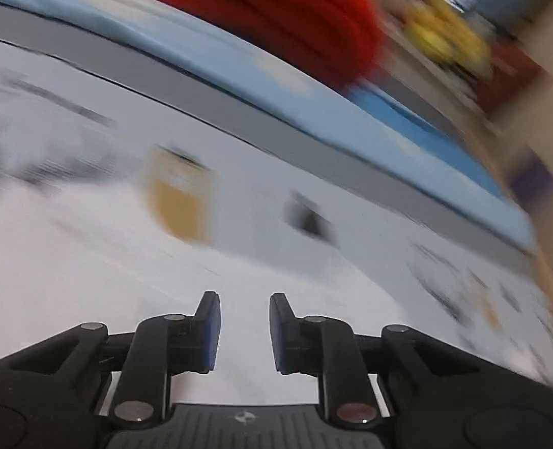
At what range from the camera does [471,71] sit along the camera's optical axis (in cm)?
135.4

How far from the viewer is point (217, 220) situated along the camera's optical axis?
0.363 m

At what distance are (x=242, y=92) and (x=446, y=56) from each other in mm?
1129

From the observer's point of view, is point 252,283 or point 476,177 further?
point 476,177

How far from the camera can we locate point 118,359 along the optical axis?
87mm

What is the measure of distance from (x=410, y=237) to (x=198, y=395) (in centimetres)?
45.5

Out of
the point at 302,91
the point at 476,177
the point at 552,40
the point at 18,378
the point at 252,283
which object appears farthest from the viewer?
the point at 552,40

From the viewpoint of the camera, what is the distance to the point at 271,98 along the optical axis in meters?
0.554

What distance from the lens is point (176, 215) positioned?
1.099 ft

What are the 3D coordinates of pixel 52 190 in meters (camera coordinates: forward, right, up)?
(0.266, -0.180, 0.026)

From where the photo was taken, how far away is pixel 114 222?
0.290 m

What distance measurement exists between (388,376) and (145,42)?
50.2 cm

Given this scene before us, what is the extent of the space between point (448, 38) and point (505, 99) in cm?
35.7

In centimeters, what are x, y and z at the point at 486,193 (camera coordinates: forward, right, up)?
(97.3, 61.0, 8.2)

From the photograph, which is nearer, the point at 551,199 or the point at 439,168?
the point at 439,168

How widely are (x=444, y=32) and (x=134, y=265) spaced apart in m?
1.467

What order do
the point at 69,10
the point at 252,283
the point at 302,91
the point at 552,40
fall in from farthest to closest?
the point at 552,40 → the point at 302,91 → the point at 69,10 → the point at 252,283

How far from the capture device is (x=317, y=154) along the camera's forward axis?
56.7 cm

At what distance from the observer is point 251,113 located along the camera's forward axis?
0.528m

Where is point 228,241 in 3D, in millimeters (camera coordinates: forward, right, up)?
(355, -45, -16)

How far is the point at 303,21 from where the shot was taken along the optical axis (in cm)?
62.1

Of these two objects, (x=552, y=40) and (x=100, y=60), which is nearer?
(x=100, y=60)

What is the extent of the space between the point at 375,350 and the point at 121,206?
0.871 feet
